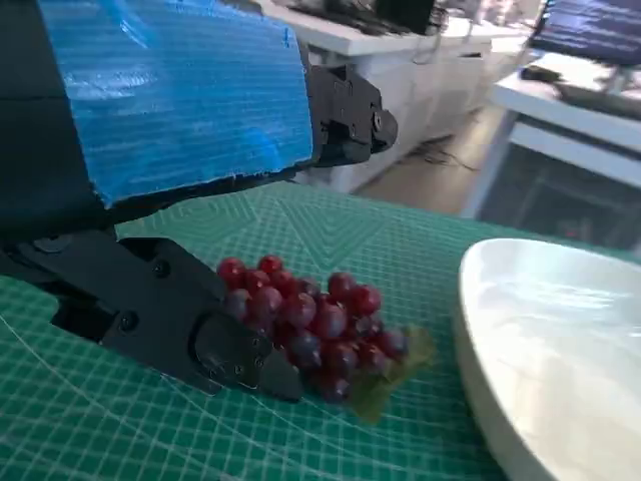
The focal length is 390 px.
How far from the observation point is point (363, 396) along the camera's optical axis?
0.227 meters

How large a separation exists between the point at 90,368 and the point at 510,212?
1635 mm

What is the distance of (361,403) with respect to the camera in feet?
0.747

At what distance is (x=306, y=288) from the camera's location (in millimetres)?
227

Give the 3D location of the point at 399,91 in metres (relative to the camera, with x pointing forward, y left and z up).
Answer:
(2.075, -0.424, 0.802)

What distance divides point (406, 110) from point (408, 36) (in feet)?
1.688

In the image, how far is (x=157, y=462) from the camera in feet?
0.618

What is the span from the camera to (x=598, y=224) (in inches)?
56.02

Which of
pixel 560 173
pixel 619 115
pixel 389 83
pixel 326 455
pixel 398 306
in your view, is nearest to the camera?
pixel 326 455

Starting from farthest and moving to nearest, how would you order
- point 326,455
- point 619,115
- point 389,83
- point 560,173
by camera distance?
point 389,83
point 560,173
point 619,115
point 326,455

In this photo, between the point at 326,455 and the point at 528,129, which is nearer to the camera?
the point at 326,455

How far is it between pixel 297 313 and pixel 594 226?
5.276ft

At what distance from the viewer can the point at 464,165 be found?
9.368 ft

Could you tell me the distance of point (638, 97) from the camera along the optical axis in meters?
1.228

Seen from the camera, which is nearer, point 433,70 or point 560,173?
point 560,173

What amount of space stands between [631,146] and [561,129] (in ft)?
0.579

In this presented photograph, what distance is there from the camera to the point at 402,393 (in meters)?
0.250

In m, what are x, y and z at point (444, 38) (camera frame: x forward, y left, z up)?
(2.240, -0.719, 1.175)

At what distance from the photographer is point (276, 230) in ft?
1.209

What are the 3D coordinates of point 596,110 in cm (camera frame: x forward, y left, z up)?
(108.2, -77.2, 36.8)

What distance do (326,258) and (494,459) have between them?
0.193 meters

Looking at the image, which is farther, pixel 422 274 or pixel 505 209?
pixel 505 209

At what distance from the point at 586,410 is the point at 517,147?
4.523 ft
